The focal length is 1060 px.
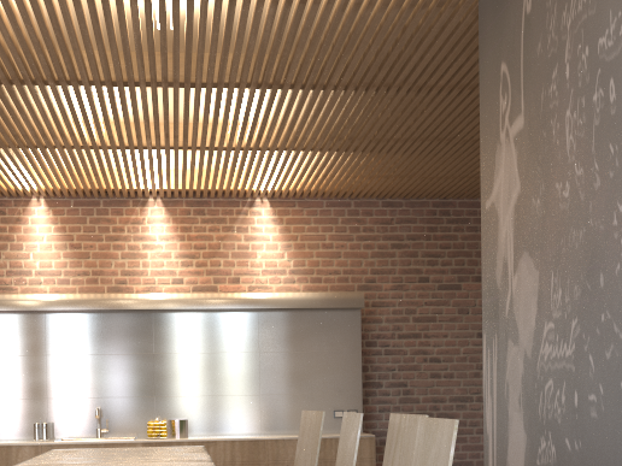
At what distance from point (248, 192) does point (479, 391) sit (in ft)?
10.3

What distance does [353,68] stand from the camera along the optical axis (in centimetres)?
682

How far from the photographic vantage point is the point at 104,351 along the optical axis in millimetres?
10128

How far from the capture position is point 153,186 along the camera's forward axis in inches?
405

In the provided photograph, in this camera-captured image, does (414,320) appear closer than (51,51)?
No

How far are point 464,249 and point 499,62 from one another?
589cm

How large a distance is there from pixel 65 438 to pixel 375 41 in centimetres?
534

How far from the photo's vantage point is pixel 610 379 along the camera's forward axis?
153 inches

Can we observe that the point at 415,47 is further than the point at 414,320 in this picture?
No

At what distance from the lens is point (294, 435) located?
9918 millimetres

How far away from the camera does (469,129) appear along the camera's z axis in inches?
330

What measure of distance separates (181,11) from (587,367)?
3.50m

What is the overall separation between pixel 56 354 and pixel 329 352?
2646mm

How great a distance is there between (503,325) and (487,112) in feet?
3.66

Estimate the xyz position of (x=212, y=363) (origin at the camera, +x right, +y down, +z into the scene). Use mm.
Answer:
(-956, 1257, 10238)

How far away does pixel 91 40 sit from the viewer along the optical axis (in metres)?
6.32

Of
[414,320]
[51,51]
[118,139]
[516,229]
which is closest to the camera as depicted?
[516,229]

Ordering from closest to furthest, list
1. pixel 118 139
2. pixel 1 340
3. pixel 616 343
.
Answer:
pixel 616 343 → pixel 118 139 → pixel 1 340

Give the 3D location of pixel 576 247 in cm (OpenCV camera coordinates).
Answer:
(106, 6, 429)

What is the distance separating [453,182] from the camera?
10392 millimetres

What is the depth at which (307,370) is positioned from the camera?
33.9ft

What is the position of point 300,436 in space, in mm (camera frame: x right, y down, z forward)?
(-40, 791, 4076)
